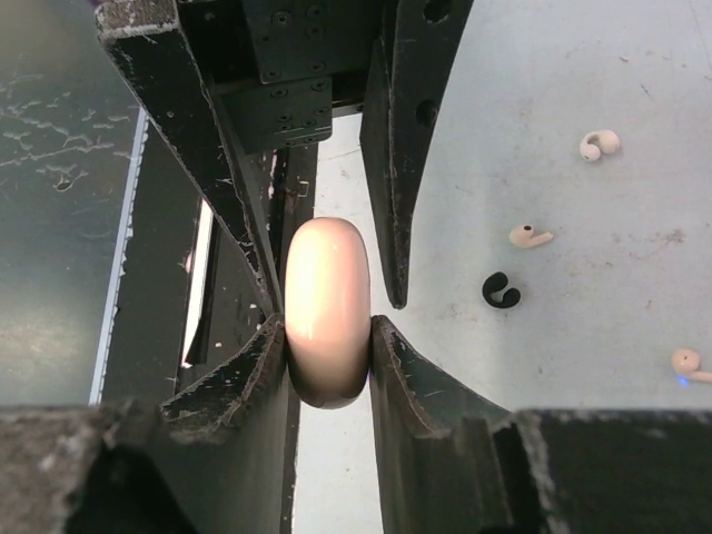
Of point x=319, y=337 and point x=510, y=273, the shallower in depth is point x=319, y=337.
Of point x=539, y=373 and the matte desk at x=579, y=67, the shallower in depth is point x=539, y=373.
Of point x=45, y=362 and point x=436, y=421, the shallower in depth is point x=436, y=421.
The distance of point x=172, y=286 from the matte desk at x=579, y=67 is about 0.372 meters.
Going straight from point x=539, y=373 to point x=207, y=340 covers 0.241 meters.
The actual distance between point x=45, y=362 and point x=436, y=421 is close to 0.390 meters.
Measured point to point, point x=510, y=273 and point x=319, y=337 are 0.269 meters apart.
